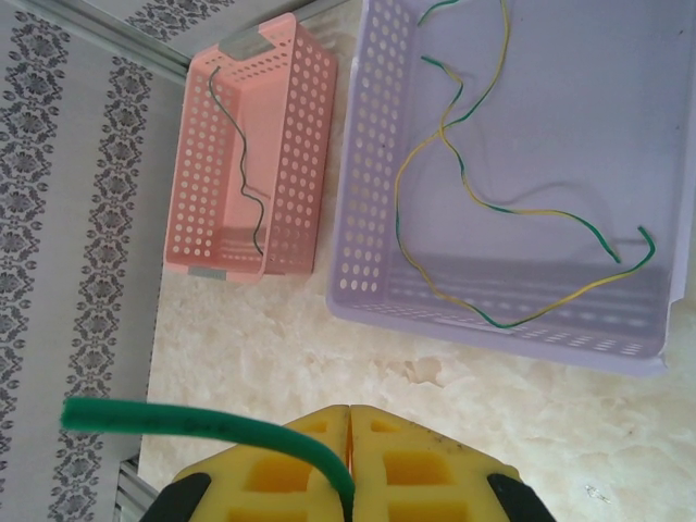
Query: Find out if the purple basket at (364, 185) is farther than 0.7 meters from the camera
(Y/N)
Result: N
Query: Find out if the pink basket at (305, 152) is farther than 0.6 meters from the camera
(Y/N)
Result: N
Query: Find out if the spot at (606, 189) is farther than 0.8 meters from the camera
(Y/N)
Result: N
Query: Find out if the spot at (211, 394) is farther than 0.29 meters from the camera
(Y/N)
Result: Y
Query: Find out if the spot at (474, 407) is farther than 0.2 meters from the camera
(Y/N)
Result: Y
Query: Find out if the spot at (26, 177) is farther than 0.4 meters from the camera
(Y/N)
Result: Y
